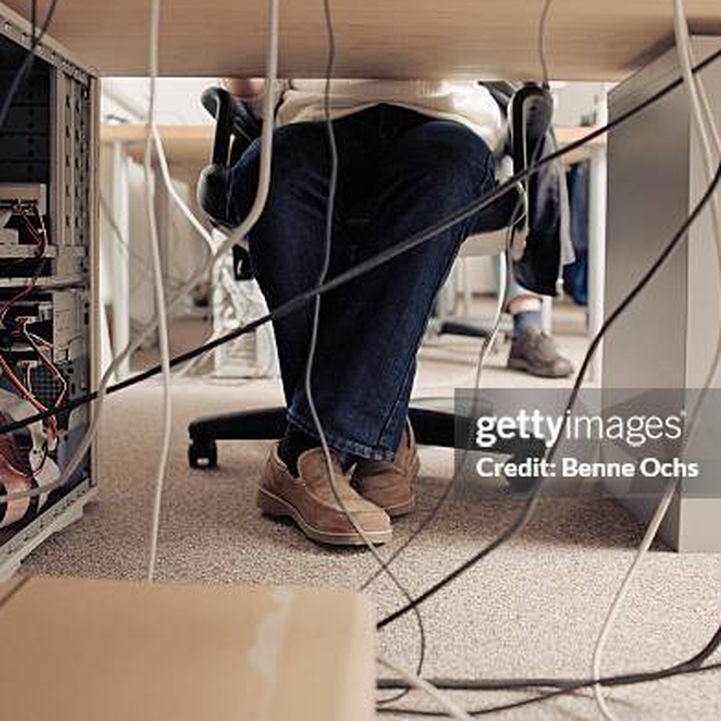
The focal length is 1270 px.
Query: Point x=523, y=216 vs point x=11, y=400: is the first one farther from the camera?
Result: yes
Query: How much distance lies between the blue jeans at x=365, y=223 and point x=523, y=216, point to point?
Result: 0.21m
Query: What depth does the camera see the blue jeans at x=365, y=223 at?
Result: 1.67m
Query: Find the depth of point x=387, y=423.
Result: 1.55m
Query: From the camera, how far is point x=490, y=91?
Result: 1.81m
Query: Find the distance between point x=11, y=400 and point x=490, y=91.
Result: 0.80m
